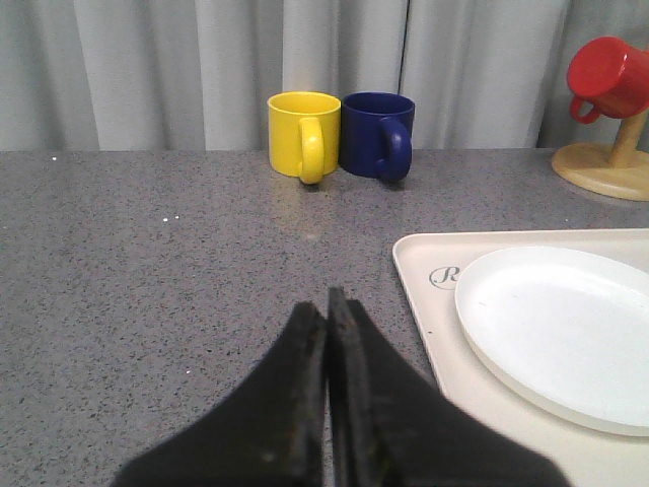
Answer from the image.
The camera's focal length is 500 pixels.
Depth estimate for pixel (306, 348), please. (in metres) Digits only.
0.094
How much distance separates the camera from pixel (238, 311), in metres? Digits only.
0.387
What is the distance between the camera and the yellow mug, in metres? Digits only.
0.550
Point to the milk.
no milk in this image
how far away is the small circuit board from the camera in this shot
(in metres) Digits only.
no small circuit board in view
